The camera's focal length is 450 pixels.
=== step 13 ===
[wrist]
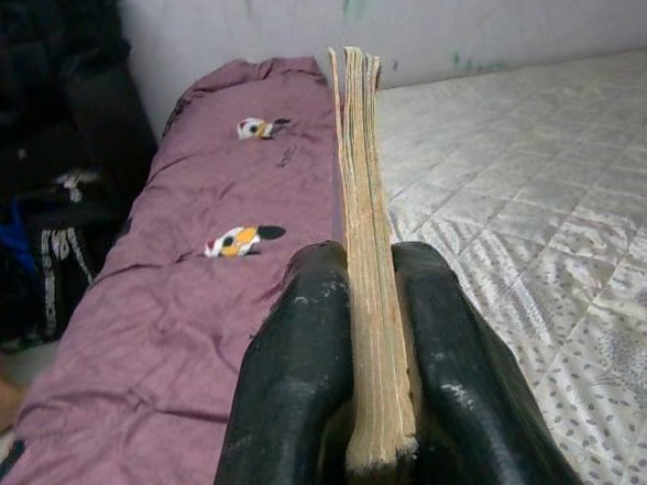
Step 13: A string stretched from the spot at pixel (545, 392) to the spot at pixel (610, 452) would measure 7.7 cm.
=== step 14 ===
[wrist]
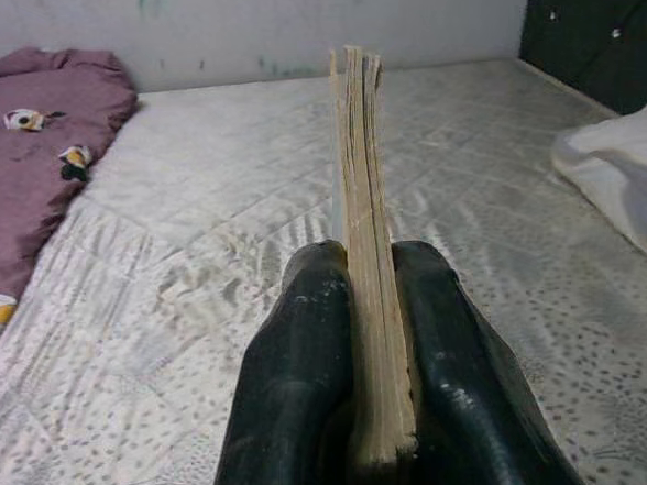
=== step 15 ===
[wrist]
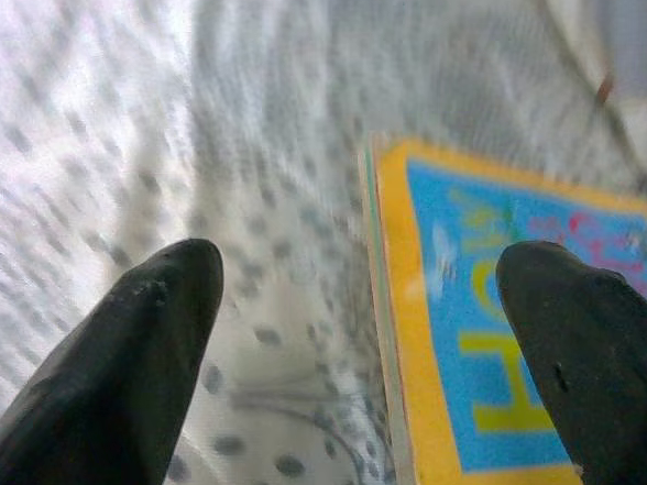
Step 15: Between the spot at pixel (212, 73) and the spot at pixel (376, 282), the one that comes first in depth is the spot at pixel (376, 282).
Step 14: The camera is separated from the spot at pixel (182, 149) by 105.8 cm.
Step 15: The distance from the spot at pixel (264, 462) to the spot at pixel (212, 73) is 18.3 cm.
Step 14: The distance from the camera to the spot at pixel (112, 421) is 50.0 cm.
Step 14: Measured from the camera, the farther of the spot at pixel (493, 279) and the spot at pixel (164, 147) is the spot at pixel (164, 147).
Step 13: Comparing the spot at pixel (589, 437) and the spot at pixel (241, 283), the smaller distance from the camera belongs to the spot at pixel (589, 437).
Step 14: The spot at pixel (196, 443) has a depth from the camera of 47.1 cm.
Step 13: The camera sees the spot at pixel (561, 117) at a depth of 102.6 cm.
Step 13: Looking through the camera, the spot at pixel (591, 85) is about 115.9 cm away.
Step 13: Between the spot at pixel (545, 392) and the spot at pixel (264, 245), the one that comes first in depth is the spot at pixel (545, 392).
